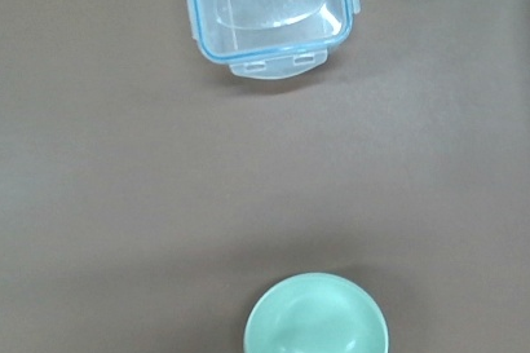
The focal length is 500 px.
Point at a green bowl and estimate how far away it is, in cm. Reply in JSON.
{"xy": [314, 330], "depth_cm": 51.2}
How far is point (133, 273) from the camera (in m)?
0.521
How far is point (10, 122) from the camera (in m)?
0.503
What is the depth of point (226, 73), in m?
0.484
